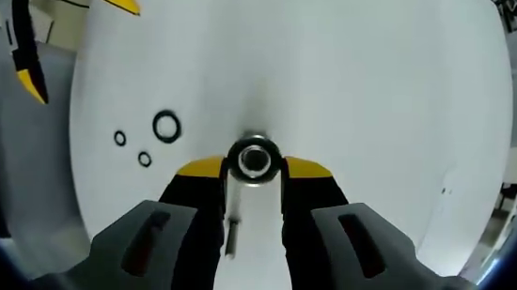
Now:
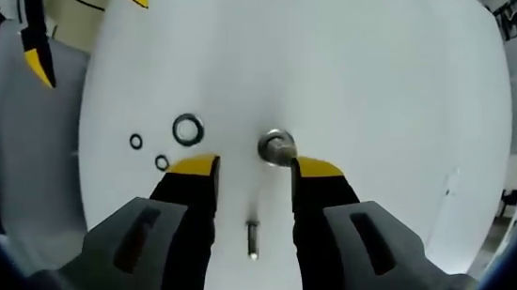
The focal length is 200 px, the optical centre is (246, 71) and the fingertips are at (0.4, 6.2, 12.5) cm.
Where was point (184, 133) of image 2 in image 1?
[164, 129]
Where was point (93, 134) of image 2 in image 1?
[82, 132]
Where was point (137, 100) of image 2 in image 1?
[120, 98]
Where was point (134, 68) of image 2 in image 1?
[117, 66]
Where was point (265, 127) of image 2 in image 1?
[249, 124]
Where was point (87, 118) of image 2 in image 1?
[77, 117]
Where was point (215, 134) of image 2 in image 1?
[197, 132]
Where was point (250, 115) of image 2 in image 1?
[233, 112]
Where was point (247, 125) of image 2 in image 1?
[230, 122]
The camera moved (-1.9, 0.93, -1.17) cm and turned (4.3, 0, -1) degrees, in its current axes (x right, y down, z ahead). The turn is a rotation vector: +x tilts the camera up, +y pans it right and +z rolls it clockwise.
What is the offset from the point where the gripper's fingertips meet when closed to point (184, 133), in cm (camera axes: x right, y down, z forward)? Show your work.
Match in image 1: (164, 129)
Lens distortion: too large to triangulate
Estimated depth: about 20.0 cm
Right of the camera: about -6.6 cm
Down from the camera: about 6.6 cm
Offset = (right, down, depth) - fingertips = (-6.6, 6.6, 20.0) - (0.4, 6.2, 12.5) = (-7.0, 0.4, 7.5) cm
Is that point where the fingertips would close? no
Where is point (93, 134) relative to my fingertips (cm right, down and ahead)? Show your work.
Match in image 1: (82, 132)
Lens distortion: too large to triangulate
Estimated depth: about 19.8 cm
Right of the camera: about -20.4 cm
Down from the camera: about 8.4 cm
Offset = (right, down, depth) - fingertips = (-20.4, 8.4, 19.8) - (0.4, 6.2, 12.5) = (-20.8, 2.2, 7.3) cm
Is that point where the fingertips would close? no
